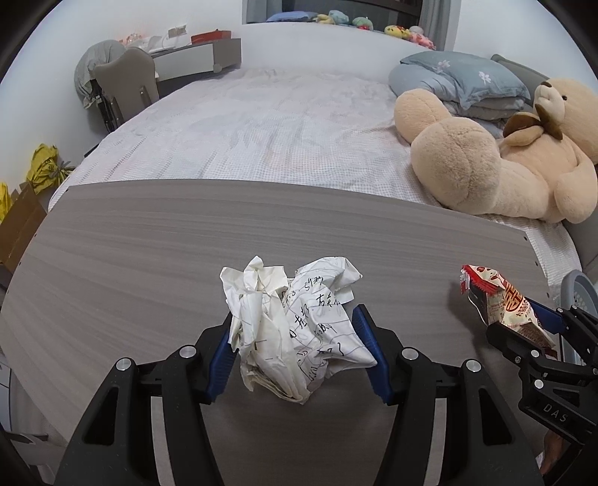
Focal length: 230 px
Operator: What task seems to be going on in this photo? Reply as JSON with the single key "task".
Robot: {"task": "picking up rubbish from a table"}
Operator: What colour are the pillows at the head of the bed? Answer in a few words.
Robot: Blue-grey
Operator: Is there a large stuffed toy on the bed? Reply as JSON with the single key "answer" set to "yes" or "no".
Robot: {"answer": "yes"}
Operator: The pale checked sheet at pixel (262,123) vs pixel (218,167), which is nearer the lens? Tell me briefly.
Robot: Should be pixel (218,167).
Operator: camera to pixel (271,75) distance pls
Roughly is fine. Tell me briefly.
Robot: 40 inches or so.
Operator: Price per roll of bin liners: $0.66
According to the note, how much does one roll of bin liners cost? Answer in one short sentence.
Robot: One roll of bin liners costs $0.66.
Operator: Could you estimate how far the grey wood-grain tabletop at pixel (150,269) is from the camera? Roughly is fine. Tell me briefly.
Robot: Approximately 6 inches.
